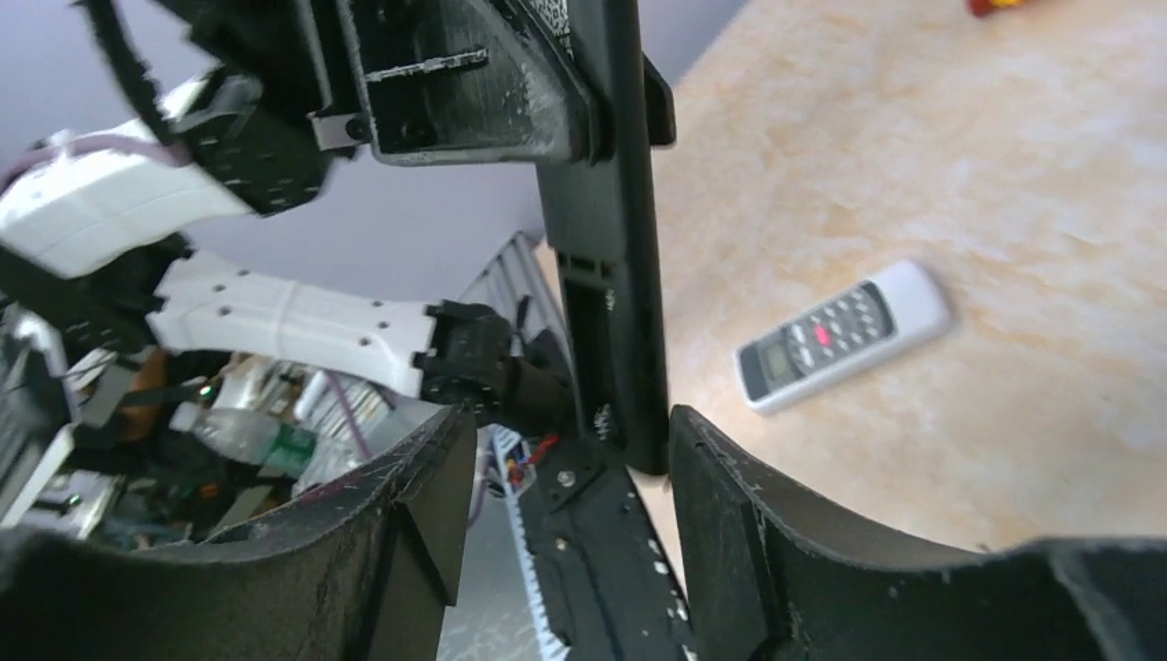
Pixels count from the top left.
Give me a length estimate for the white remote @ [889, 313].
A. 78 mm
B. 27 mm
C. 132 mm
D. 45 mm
C. 132 mm
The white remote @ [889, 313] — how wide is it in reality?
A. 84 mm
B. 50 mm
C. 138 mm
B. 50 mm
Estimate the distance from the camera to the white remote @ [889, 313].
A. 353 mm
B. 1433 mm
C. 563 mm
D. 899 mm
A. 353 mm
